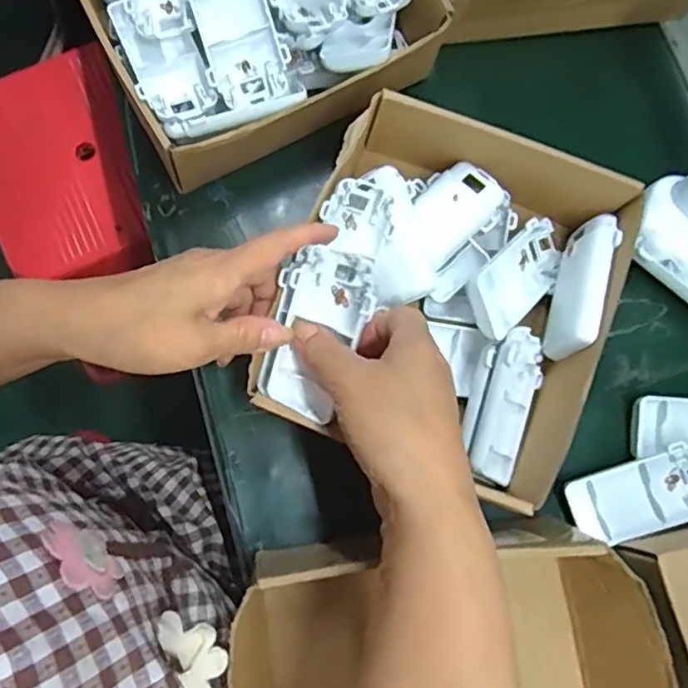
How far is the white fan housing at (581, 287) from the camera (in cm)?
38.6
